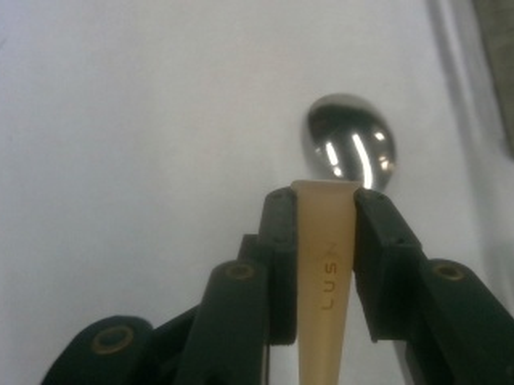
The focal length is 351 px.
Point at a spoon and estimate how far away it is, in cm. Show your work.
Pixel: (351, 148)
Edges: (308, 134), (396, 153)
Apparent size = √((396 - 308)² + (153 - 134)²) = 90 px
Real size ≈ 4.3 cm
Distance from the camera = focal length · real size / apparent size = 351 · 4.3 / 90 = 16.8 cm
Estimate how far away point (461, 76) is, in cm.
17.8
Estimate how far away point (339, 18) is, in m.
0.17
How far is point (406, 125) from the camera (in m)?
0.17
